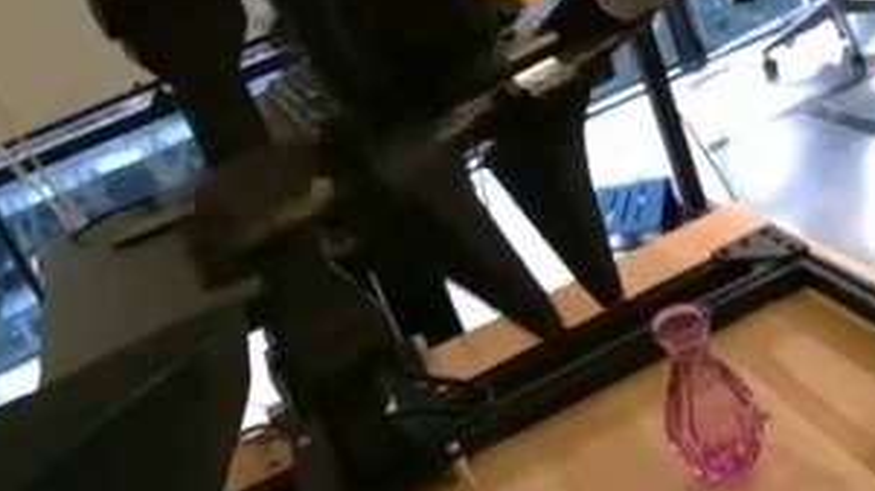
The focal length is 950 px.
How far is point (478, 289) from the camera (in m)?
0.298
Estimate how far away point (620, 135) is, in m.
3.574
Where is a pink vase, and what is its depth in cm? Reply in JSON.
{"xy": [713, 414], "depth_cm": 57.5}
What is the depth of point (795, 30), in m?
3.761
